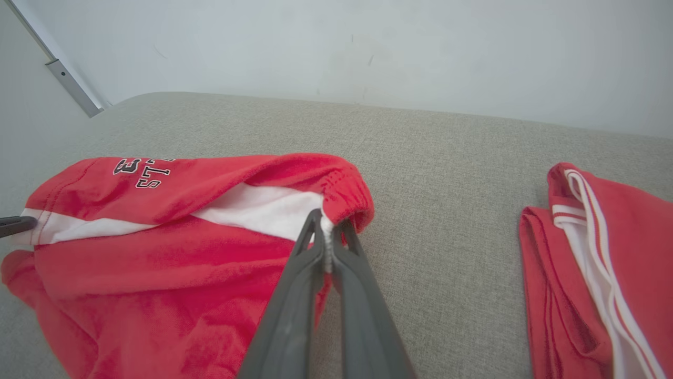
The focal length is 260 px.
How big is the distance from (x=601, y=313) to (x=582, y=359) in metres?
0.03

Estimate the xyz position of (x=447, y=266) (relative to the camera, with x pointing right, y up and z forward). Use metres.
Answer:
(0.072, -0.050, 0.164)

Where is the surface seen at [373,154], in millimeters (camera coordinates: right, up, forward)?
(37, 33, 253)

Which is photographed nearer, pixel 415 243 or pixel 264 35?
pixel 415 243

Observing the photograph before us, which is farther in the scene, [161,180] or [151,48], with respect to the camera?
[151,48]

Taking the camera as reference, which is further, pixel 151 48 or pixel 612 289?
pixel 151 48

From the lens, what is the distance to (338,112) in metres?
0.33

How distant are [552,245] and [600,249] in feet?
0.07

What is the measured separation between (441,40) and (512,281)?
375 millimetres

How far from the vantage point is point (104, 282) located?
0.17 meters

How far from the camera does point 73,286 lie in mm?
167

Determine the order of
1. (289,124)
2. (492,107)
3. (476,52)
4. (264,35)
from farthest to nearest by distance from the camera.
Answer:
(264,35), (492,107), (476,52), (289,124)

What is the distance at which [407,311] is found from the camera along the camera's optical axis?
0.489 feet

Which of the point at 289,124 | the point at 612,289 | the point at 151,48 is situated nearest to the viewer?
the point at 612,289

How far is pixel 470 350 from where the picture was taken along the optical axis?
0.437 ft

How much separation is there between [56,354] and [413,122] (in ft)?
1.18

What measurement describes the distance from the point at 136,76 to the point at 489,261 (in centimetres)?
96.0

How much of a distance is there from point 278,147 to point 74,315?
0.21 metres

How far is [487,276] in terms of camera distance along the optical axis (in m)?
0.16

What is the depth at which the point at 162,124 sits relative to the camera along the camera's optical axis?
1.196ft

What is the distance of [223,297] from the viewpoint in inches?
5.93

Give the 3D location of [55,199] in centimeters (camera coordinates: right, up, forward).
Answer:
(-22.7, -0.9, 19.9)

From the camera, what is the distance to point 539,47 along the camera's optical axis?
34.8 centimetres
